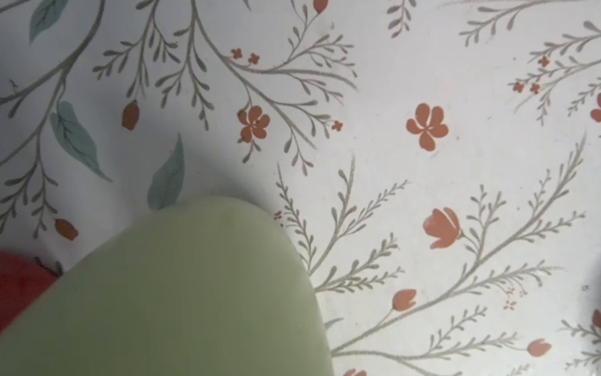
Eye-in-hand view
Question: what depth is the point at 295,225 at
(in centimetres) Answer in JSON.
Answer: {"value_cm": 15.9}

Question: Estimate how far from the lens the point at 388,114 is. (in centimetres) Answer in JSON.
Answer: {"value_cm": 15.2}

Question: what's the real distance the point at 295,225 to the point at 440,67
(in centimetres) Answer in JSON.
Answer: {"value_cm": 8.4}

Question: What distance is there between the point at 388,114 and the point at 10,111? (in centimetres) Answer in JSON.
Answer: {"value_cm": 15.3}

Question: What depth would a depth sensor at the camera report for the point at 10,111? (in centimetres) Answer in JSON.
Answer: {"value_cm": 16.2}

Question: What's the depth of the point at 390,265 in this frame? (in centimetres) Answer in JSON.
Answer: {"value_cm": 15.8}

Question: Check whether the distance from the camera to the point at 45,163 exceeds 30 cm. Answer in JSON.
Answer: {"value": false}

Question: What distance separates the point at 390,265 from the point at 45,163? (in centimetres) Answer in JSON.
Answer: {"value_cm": 14.7}

